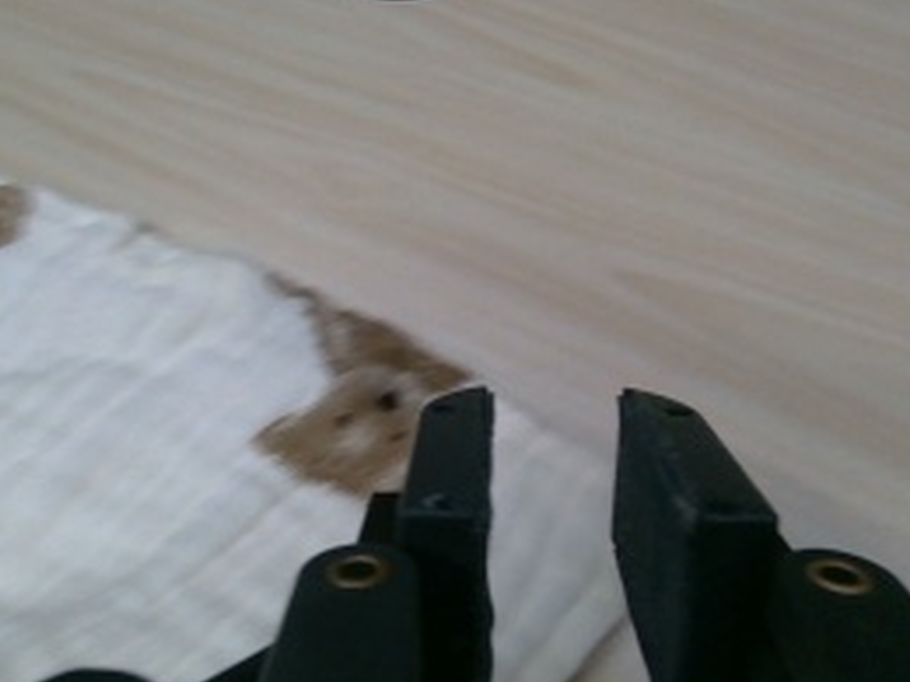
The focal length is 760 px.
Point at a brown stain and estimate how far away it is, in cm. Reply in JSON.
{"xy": [341, 442], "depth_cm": 16.7}
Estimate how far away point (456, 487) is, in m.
0.078
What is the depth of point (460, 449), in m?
0.086
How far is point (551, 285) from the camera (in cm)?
18.2
